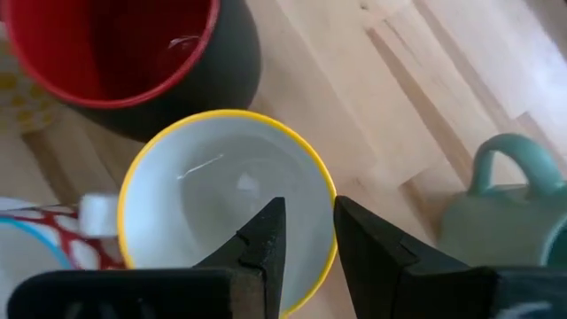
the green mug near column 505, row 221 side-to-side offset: Right 9.7 centimeters.
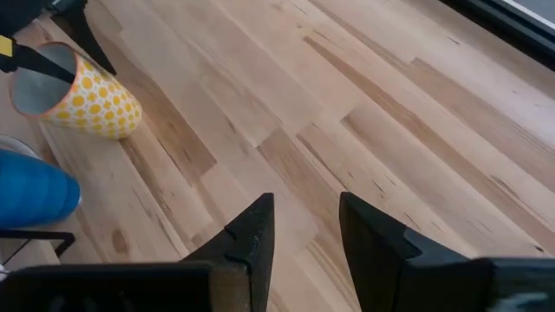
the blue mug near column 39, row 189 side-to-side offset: Left 27.7 centimeters.
